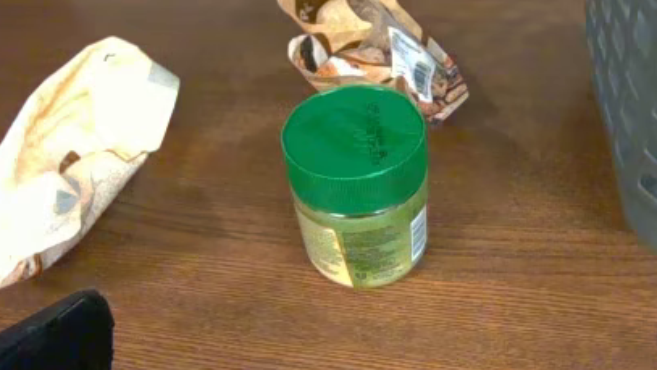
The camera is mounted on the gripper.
Sliding a ruler held flat across the picture from its bottom edge upward, which of the wrapper near (365, 28) or the jar near (355, 189) does the ruler reach first?
the jar
If y grows downward from the top of the photo, does the jar near (355, 189) have a bigger y than the wrapper near (365, 28)?
yes
Stretching a string straight from the camera to each, which of the wrapper near (365, 28) or the jar near (355, 189) needs less string?
the jar
